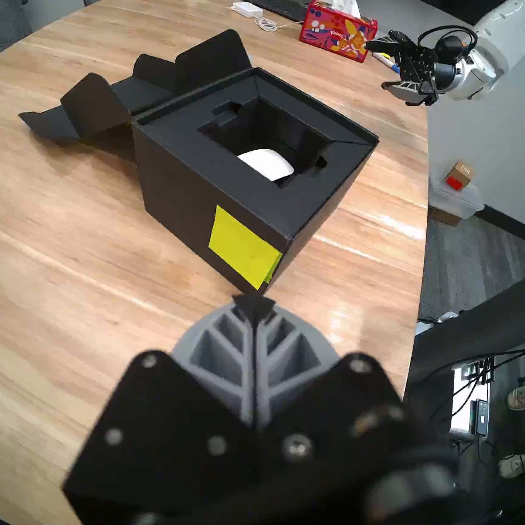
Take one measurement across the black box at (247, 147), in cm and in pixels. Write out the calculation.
Real span ≈ 26.6 cm
Edges: (175, 235), (296, 88)
Apparent span = √((296 - 175)² + (235 - 88)²) = 190 px
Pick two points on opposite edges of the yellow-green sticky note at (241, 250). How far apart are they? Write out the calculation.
Real span ≈ 8.4 cm
Edges: (212, 227), (272, 274)
Apparent span = √((272 - 212)² + (274 - 227)²) = 76 px
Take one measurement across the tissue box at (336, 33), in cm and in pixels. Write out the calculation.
Real span ≈ 12.1 cm
Edges: (331, 51), (344, 13)
Apparent span = √((344 - 331)² + (51 - 13)²) = 40 px
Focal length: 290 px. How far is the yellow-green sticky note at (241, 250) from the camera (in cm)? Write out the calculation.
Distance from the camera = focal length · real span / apparent span = 290 · 8.4 / 76 = 32.1 cm
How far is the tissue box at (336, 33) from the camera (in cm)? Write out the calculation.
Distance from the camera = focal length · real span / apparent span = 290 · 12.1 / 40 = 87.7 cm
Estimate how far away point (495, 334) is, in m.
0.534
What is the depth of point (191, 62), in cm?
49.5
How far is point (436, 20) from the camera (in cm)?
108.9
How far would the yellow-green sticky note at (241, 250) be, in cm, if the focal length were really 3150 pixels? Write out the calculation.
Distance from the camera = focal length · real span / apparent span = 3150 · 8.4 / 76 = 348.2 cm
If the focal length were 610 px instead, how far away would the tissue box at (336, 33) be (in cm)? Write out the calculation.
Distance from the camera = focal length · real span / apparent span = 610 · 12.1 / 40 = 184.5 cm
